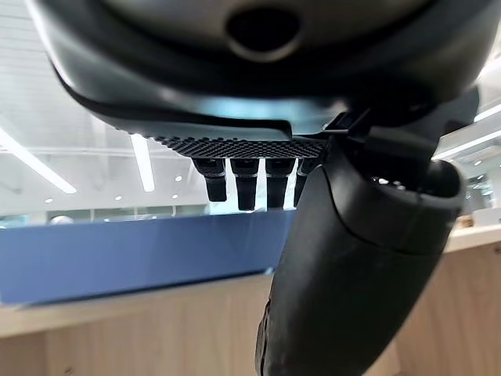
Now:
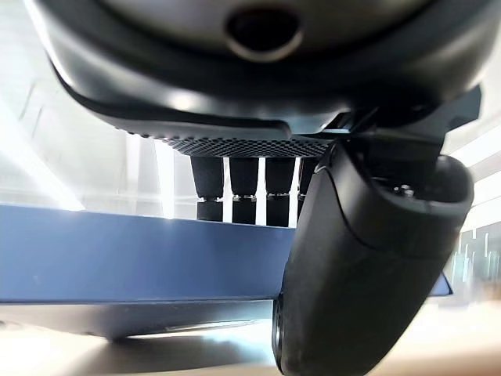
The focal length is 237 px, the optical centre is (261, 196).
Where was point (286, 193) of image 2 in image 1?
hidden
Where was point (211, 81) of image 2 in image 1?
on the gripper
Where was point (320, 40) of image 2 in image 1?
on the gripper
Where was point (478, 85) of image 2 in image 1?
on the gripper
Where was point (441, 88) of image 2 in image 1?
on the gripper
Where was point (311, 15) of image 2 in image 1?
on the gripper
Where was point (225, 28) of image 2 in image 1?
on the gripper
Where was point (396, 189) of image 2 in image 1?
on the gripper
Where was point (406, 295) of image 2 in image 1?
on the gripper
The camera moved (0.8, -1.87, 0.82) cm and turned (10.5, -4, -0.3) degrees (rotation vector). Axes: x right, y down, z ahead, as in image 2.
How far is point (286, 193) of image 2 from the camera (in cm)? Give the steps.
In image 1: hidden, so can't triangulate
Depth ≈ 14.8 cm
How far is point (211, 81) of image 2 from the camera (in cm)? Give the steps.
In image 1: it moves with the camera, so can't triangulate
Depth ≈ 4.9 cm
